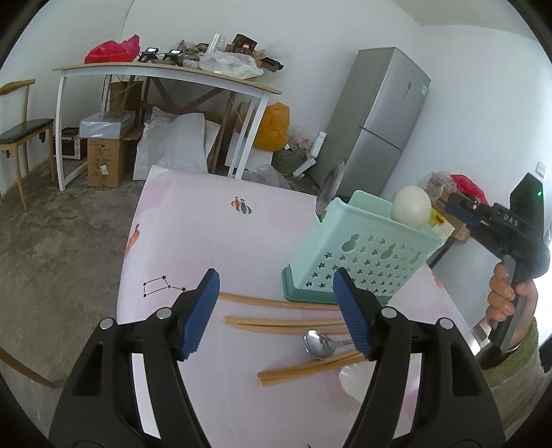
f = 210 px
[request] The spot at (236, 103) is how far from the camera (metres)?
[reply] around 1.76 metres
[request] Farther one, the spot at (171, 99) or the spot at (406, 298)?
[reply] the spot at (171, 99)
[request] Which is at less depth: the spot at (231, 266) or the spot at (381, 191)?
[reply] the spot at (231, 266)
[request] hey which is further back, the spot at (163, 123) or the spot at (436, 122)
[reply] the spot at (436, 122)
